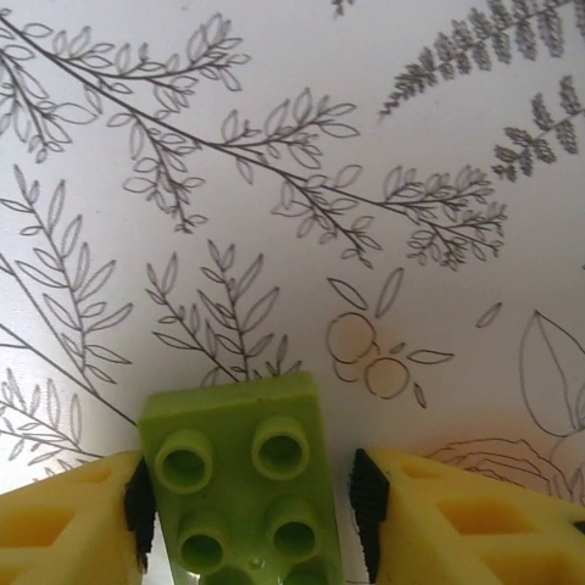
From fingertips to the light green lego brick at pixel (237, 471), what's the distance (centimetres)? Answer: 1.2
